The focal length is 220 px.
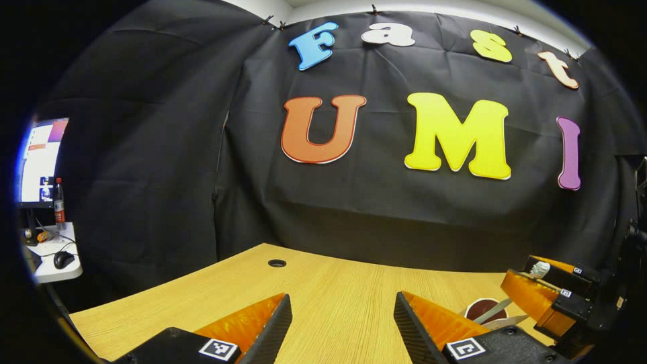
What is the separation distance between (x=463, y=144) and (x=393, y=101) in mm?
265

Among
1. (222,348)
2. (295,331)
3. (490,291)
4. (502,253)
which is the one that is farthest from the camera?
(502,253)

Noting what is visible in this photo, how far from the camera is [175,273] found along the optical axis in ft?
1.686

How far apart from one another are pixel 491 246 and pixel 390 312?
17.31 inches

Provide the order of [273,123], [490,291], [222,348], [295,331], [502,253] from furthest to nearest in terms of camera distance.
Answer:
1. [273,123]
2. [502,253]
3. [490,291]
4. [295,331]
5. [222,348]

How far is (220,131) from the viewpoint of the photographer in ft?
2.260

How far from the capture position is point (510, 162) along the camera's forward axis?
1.575 feet

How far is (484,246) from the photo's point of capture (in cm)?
48.7

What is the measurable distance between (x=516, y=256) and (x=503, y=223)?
14.8cm

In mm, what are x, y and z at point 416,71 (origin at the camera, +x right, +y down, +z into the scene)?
(303, -451, 606)

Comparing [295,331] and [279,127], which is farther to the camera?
[279,127]

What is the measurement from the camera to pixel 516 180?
470mm

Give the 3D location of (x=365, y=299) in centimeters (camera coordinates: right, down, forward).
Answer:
(7.6, 25.4, 34.9)

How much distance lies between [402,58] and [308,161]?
55.5 cm

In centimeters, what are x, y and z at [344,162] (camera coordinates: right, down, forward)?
(6.1, -6.6, 64.1)

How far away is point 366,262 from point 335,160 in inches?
13.90

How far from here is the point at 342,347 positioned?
8.08 inches

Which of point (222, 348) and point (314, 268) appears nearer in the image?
point (222, 348)

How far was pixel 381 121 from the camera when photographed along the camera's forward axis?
625 millimetres

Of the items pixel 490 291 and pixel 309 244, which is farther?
pixel 309 244

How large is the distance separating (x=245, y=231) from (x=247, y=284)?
14.24 inches

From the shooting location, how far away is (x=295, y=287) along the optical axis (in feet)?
1.256

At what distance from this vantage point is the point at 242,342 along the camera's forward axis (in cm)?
6.6
